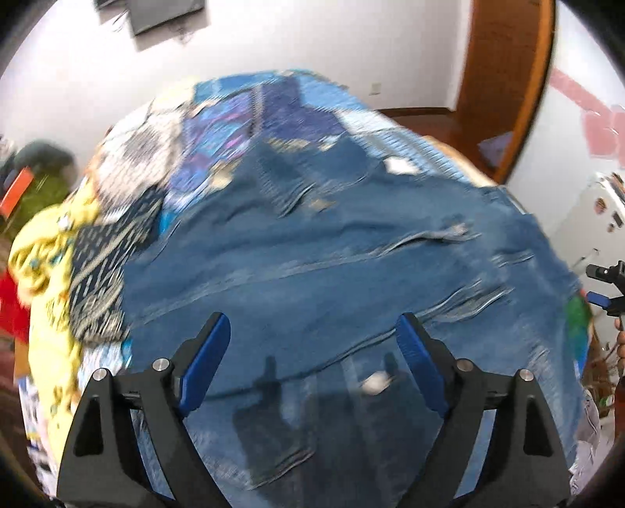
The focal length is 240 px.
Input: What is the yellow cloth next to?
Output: The yellow cloth is next to a black patterned cloth.
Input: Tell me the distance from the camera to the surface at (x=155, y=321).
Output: ~20.6 cm
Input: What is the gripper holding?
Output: nothing, its jaws are open
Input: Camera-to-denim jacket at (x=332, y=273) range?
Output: ~22.4 cm
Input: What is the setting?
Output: a room with white walls
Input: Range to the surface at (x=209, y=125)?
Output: ~44.5 cm
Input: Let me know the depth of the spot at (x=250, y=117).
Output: ~42.2 cm
